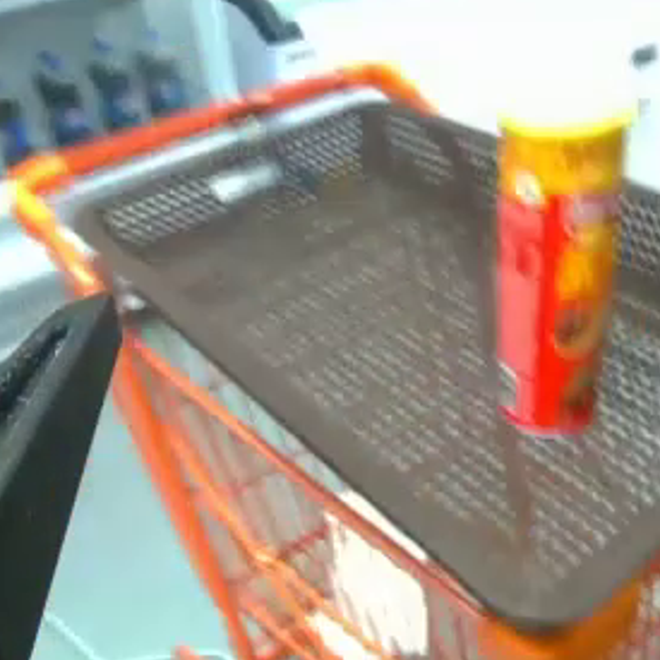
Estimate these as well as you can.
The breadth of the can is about 7 centimeters.
